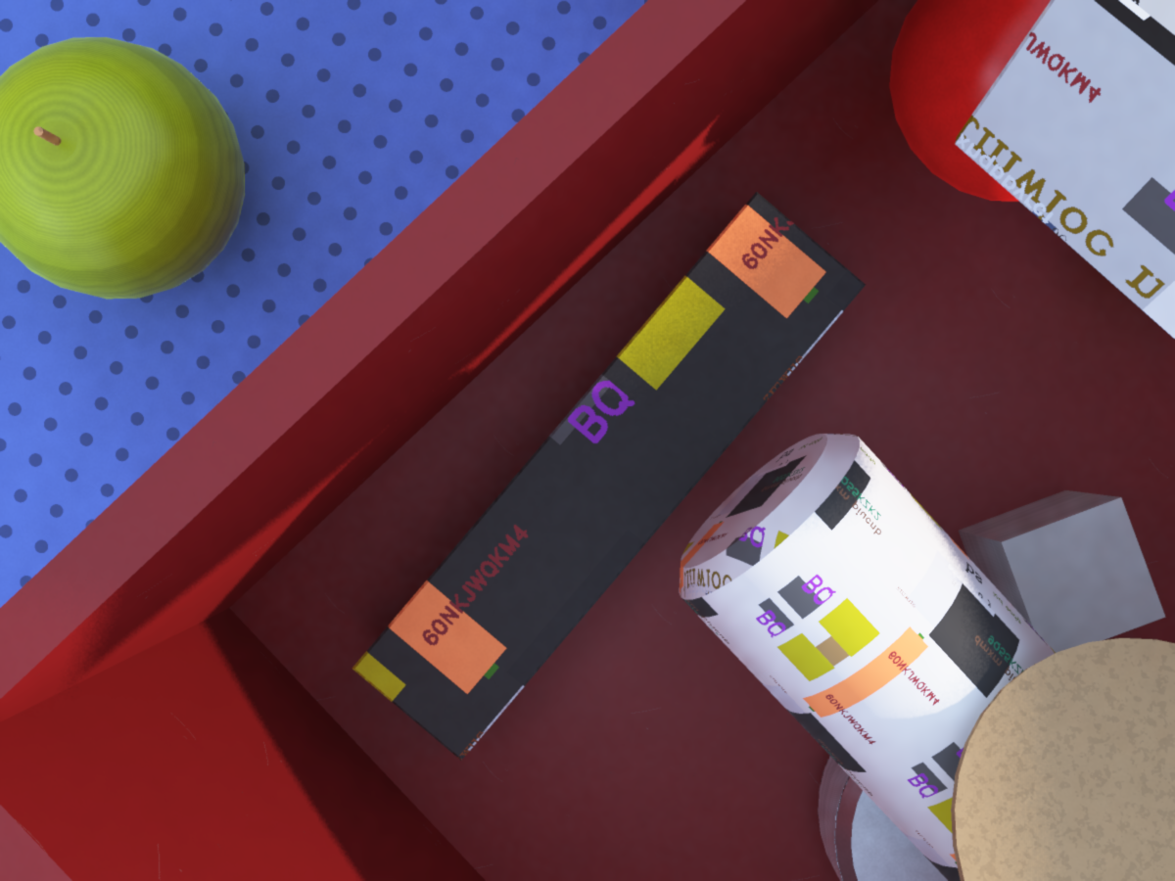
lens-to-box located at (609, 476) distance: 34.0 cm
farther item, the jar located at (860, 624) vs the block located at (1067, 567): the block
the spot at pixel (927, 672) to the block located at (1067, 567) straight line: 9.3 cm
